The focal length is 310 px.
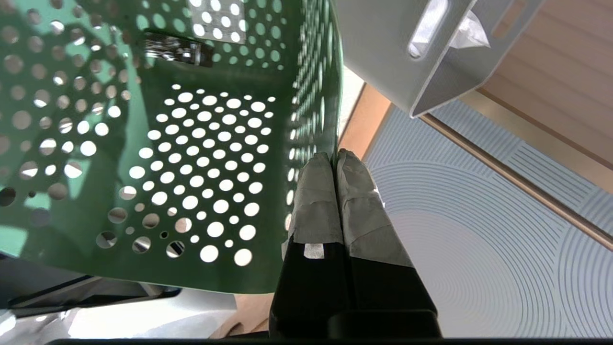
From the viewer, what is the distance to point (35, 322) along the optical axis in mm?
321

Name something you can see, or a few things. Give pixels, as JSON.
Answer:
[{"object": "white bin", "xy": [402, 50]}]

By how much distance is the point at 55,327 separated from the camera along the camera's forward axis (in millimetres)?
341

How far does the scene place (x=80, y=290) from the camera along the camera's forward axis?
356 millimetres

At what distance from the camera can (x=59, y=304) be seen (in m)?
0.34

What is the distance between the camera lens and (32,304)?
0.32m

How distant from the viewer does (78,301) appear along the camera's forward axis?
36.0cm

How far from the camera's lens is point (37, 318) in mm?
322
